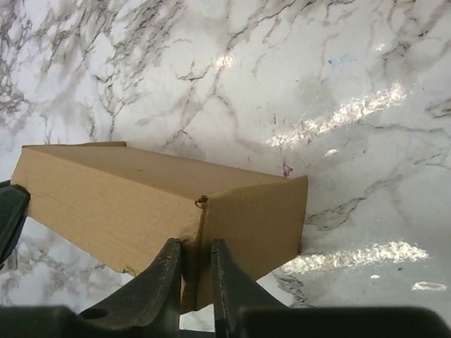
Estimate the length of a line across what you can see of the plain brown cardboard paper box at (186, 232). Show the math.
Physical size ≈ 18.4 cm
Endpoints: (30, 203), (296, 254)
Size in the image = sqrt((296 - 30)^2 + (254 - 203)^2) = 271 px
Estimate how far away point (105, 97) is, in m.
0.323
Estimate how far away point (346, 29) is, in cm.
17.7
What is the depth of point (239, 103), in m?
0.228
